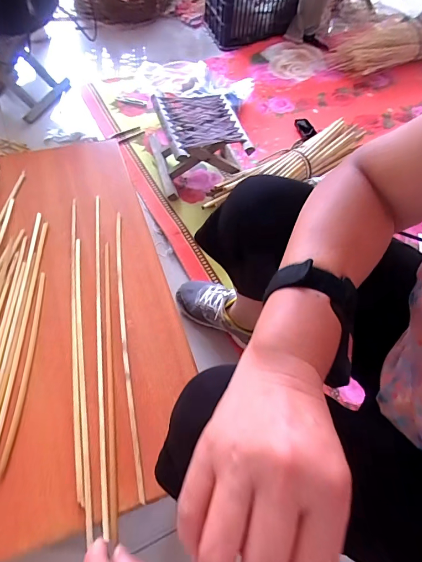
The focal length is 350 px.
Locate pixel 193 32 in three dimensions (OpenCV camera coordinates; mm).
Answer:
(-82, -1170, 1600)

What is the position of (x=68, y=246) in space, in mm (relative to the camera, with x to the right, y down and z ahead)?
(-254, -62, 613)

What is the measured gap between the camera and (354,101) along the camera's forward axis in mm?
1333

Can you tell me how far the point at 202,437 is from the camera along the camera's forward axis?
0.195 metres

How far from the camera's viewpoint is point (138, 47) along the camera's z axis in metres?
1.580

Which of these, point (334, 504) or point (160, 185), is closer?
point (334, 504)

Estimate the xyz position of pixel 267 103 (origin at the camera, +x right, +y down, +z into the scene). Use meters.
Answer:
(0.211, -0.665, 1.276)

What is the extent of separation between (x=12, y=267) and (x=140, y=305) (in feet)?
0.751

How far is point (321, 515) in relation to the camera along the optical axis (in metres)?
0.160

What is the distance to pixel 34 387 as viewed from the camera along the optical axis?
472 millimetres

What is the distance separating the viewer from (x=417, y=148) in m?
0.288

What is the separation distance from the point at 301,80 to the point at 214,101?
1.948ft

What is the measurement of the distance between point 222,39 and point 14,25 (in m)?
0.865

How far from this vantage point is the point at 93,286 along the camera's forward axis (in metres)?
0.575

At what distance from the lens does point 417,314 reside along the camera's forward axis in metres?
0.312

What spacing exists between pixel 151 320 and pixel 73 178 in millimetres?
356

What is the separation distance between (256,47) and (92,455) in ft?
5.166

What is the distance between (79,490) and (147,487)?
0.260 feet

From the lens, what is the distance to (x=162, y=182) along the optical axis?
3.356 ft

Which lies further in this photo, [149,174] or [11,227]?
[149,174]

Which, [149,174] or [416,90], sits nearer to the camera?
[149,174]

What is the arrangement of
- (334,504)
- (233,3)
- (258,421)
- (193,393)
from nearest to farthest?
(334,504) → (258,421) → (193,393) → (233,3)

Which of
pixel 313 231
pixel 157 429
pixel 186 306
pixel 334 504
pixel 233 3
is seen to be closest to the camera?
pixel 334 504
